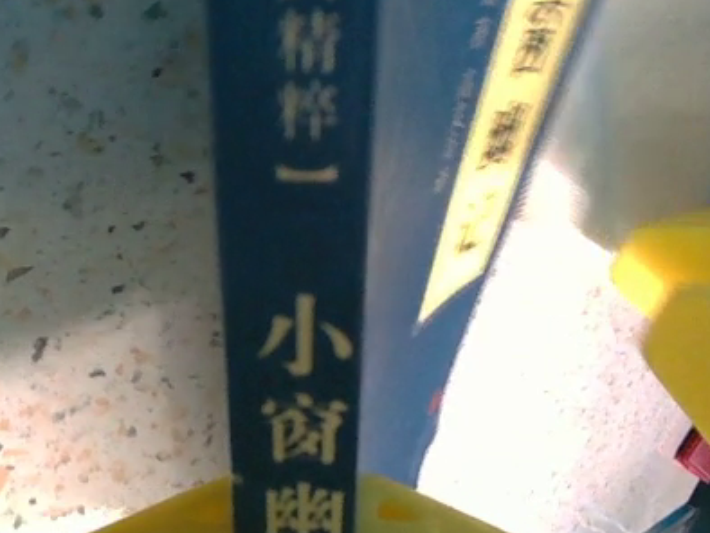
**Depth of the surface at (563, 71) from the viewer? Round it.**
14 cm

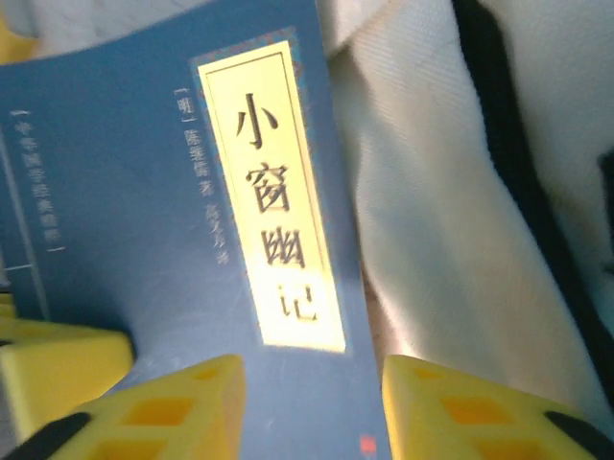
**Depth of the surface at (36, 182) from the viewer? Round it.**
13 cm

